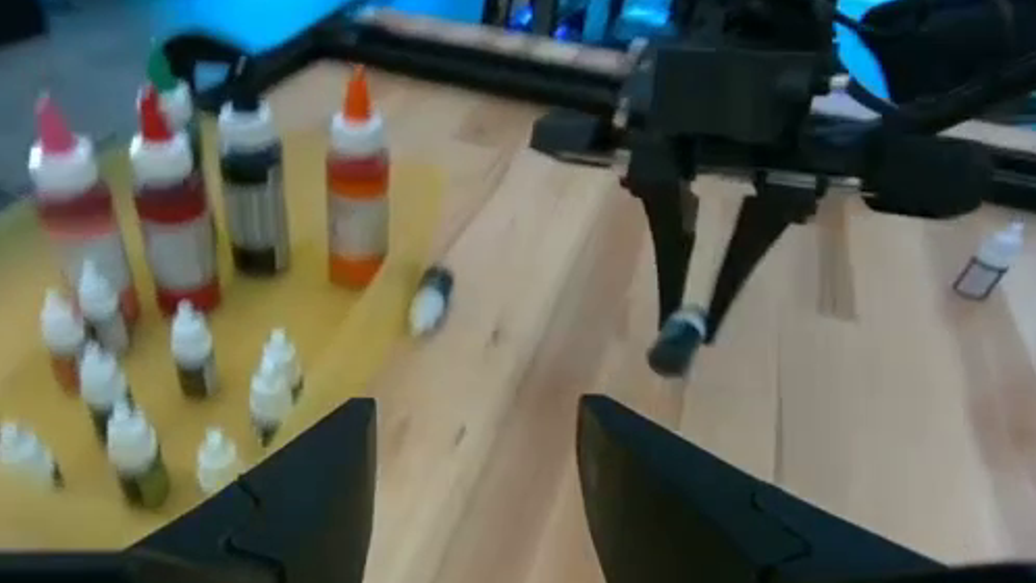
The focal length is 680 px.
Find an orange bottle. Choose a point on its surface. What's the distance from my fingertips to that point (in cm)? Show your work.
Where the fingertips would meet: pixel (482, 430), depth ≈ 11.0 cm
Orange bottle: pixel (358, 142), depth ≈ 34.1 cm
Forward = object depth − fingertip depth = 34.1 − 11.0 = 23.1 cm
Right of the fingertips ≈ -4.1 cm
Down from the fingertips ≈ -10.5 cm
Total distance = √(forward² + right² + down²) = √(23.1² + (-4.1)² + (-10.5)²) = 25.7 cm
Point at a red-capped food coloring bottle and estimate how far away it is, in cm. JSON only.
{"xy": [71, 192], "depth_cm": 30.7}
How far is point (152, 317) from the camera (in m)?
0.367
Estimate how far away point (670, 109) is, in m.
0.264
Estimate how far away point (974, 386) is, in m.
0.361
